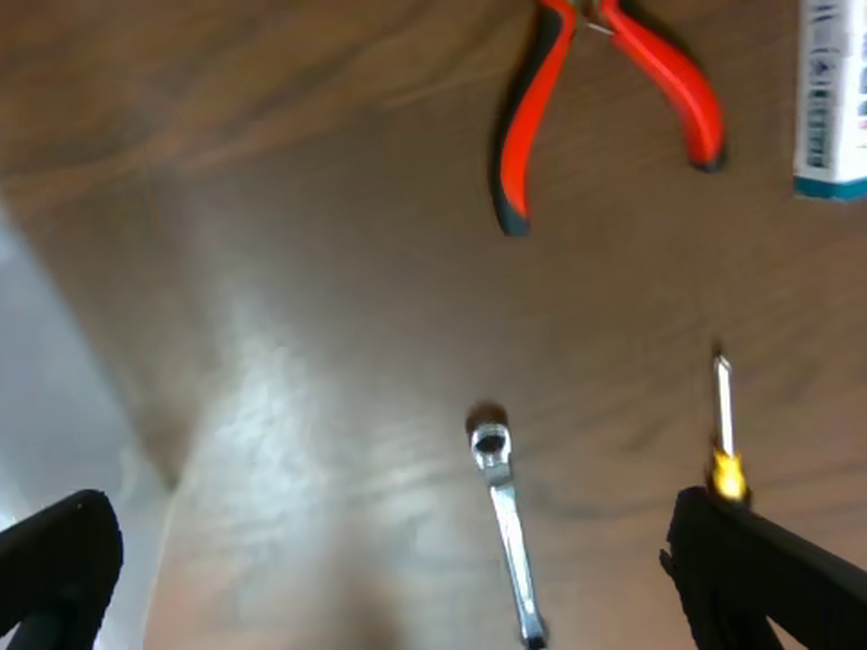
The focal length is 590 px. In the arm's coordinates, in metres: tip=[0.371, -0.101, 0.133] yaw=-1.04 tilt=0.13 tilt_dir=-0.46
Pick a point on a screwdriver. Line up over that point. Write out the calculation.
Screwdriver: pixel (727, 434)
Spot straight below the gripper: (344, 283)
Gap right in the image ≈ 0.177 m
Gap up in the image ≈ -0.077 m
Image right, in the arm's axes = (cos(yaw), sin(yaw)) = (cos(-1.04), sin(-1.04)) = (0.506, -0.862)
Image up, in the arm's axes = (-sin(yaw), cos(yaw)) = (0.862, 0.506)
Move = gap right × image right + gap up × image up = 0.177 × (0.506, -0.862) + (-0.077) × (0.862, 0.506) = (0.023, -0.192) m
Goal = tip + move = (0.371, -0.101) + (0.023, -0.192) = (0.394, -0.293) m
Length of the move = √(0.023² + (-0.192)²) = 0.193 m
Already lined up (within 0.02 m)? 0.193 ≥ 0.02, so no
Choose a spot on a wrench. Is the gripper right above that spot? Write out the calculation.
Wrench: pixel (510, 526)
Spot straight below the gripper: (344, 283)
Gap right in the image ≈ 0.078 m
Gap up in the image ≈ -0.126 m
Image right, in the arm's axes = (cos(yaw), sin(yaw)) = (cos(-1.04), sin(-1.04)) = (0.506, -0.862)
Image up, in the arm's axes = (-sin(yaw), cos(yaw)) = (0.862, 0.506)
Move = gap right × image right + gap up × image up = 0.078 × (0.506, -0.862) + (-0.126) × (0.862, 0.506) = (-0.069, -0.131) m
Goal = tip + move = (0.371, -0.101) + (-0.069, -0.131) = (0.302, -0.232) m
Length of the move = √((-0.069)² + (-0.131)²) = 0.148 m
Lined up (within 0.02 m)? 0.148 ≥ 0.02, so no
